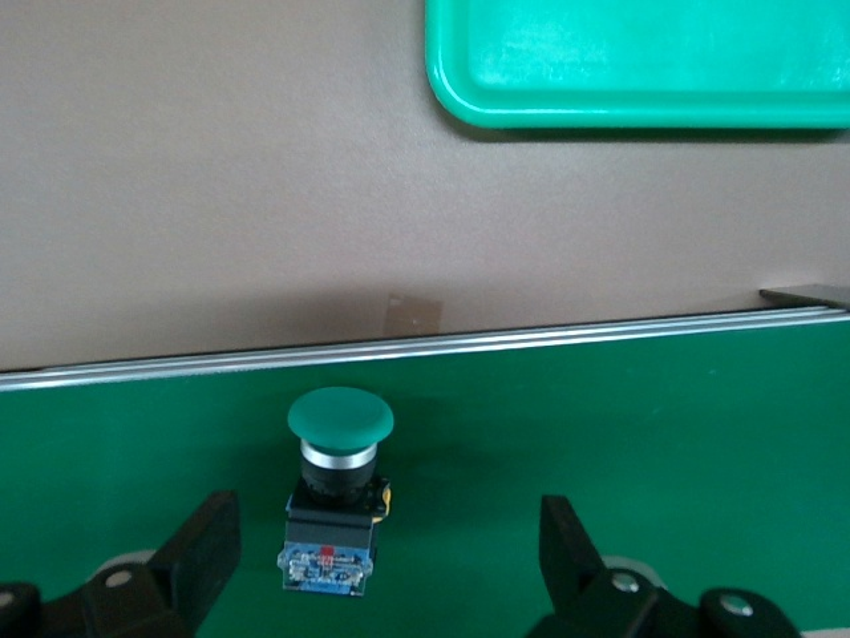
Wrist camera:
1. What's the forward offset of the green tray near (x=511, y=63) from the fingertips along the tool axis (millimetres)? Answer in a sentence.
Depth-wise, along the approach, the green tray near (x=511, y=63) lies in front of the fingers by 106 mm.
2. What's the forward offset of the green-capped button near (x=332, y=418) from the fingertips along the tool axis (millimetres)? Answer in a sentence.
Depth-wise, along the approach, the green-capped button near (x=332, y=418) lies in front of the fingers by 25 mm.
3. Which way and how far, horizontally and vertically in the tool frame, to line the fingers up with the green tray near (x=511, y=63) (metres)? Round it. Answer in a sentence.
The alignment correction needed for the green tray near (x=511, y=63) in the tool frame is 0.05 m to the right and 0.17 m up.
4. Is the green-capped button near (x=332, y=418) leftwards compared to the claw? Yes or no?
yes
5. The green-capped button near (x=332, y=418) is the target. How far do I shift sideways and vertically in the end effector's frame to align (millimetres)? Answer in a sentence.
To center the green-capped button near (x=332, y=418) on the tool axis, the gripper moves 24 mm to the left and 22 mm up.
